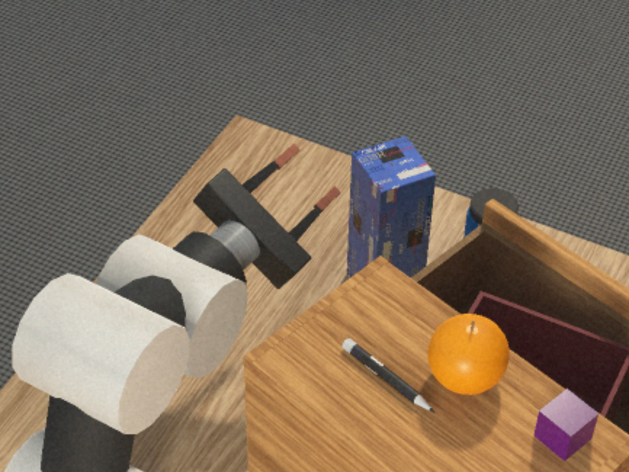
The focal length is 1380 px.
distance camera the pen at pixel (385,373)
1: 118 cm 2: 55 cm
1: 118 cm
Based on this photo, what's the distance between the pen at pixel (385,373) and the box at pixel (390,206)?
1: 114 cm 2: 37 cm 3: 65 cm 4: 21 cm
2: 37 cm
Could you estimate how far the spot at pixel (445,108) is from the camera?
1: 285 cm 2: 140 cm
1: 285 cm
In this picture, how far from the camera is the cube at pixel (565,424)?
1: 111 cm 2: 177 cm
1: 111 cm
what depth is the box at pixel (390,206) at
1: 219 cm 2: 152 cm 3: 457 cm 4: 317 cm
2: 152 cm
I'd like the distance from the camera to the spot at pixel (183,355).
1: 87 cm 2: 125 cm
2: 125 cm
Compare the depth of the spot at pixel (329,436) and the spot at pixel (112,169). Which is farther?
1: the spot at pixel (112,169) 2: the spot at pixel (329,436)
1: the spot at pixel (112,169)
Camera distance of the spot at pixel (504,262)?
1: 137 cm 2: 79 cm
1: 137 cm
